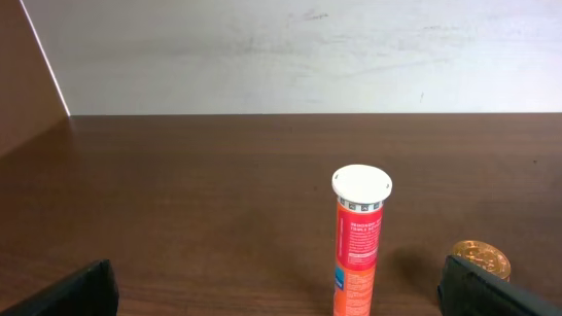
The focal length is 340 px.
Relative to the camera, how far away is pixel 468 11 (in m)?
0.51

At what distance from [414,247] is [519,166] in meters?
0.23

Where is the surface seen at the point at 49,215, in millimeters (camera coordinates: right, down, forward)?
(-289, 72, 414)

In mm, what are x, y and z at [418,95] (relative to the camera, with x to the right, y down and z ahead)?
(241, -110, 584)

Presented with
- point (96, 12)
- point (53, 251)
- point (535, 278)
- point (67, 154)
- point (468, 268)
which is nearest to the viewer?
point (468, 268)

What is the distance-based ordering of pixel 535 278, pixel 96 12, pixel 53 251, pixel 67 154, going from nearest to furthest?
pixel 535 278
pixel 53 251
pixel 67 154
pixel 96 12

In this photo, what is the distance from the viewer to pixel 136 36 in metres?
0.60

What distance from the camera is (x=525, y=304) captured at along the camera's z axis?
0.223ft

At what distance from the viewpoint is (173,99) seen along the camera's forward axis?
0.65 metres

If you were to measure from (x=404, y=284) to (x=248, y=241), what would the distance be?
0.16m

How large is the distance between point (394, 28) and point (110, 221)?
0.50 metres

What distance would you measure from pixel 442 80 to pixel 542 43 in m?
0.15

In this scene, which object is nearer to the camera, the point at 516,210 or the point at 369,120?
the point at 516,210

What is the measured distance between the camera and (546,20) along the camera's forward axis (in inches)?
19.62

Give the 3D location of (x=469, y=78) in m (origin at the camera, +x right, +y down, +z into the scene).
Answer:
(0.317, -0.133, 0.557)

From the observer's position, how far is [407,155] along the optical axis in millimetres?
479

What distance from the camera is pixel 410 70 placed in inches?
22.26

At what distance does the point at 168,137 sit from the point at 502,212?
1.647 ft

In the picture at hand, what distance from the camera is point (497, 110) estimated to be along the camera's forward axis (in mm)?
577

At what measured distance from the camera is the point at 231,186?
44.2cm

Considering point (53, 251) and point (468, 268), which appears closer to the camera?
point (468, 268)

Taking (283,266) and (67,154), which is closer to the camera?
(283,266)

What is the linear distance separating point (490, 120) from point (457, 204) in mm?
257
